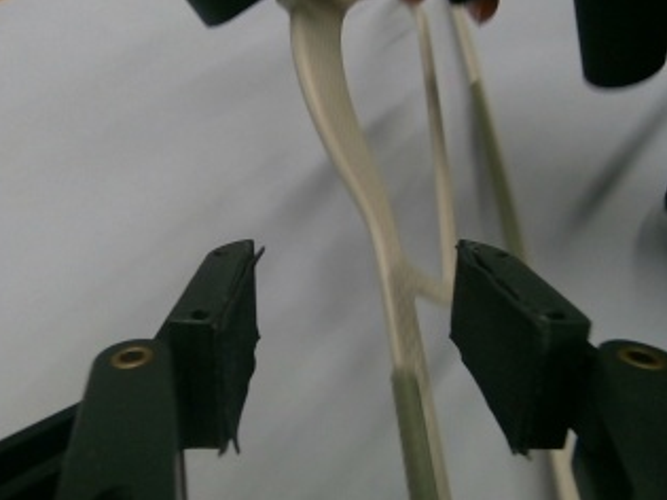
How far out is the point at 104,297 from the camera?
0.590ft

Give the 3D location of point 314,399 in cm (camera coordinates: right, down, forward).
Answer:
(-0.7, 5.3, 16.2)

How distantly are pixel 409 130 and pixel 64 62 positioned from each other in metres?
0.206

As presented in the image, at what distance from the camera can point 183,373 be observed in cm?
6.7

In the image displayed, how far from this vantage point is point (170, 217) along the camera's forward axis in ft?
0.667

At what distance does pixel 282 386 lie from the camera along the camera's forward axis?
164 mm

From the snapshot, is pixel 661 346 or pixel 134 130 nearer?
pixel 661 346

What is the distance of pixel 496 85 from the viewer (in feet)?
0.871

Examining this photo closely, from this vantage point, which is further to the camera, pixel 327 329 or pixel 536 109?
pixel 536 109

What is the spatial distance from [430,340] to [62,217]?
0.169m

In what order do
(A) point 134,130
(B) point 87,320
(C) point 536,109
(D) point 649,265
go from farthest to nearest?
(C) point 536,109
(A) point 134,130
(D) point 649,265
(B) point 87,320

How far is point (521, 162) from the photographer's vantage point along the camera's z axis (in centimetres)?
23.2

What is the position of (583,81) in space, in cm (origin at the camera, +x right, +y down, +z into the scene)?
(14.3, -9.7, 27.1)

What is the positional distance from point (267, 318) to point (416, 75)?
172 mm

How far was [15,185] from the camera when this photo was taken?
0.209 metres

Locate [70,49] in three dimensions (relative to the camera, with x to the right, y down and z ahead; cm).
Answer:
(-16.0, -12.2, 27.0)

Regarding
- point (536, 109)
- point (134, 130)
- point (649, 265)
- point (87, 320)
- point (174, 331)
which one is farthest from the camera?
point (536, 109)

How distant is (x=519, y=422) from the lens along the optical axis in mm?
78

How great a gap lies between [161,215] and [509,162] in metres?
0.169

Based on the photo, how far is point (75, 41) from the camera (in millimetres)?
274

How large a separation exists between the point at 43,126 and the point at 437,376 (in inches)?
9.02

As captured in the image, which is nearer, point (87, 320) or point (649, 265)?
point (87, 320)

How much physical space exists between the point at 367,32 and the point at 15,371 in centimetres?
26.2
